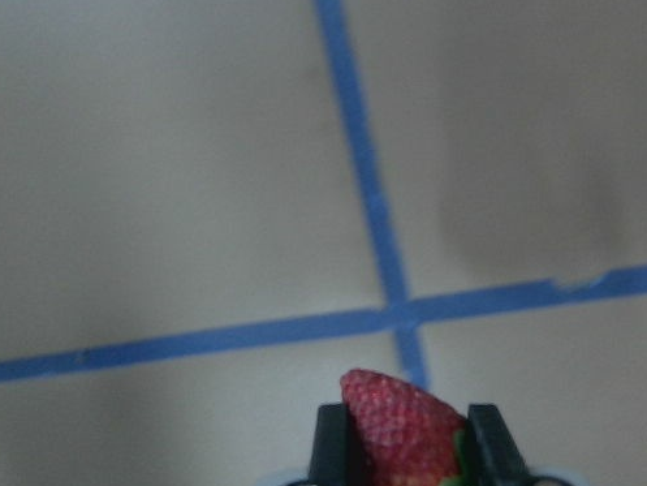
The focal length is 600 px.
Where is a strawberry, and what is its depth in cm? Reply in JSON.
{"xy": [408, 476], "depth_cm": 13.3}
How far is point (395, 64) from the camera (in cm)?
20.2
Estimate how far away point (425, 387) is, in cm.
21.9
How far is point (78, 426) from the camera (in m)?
0.260
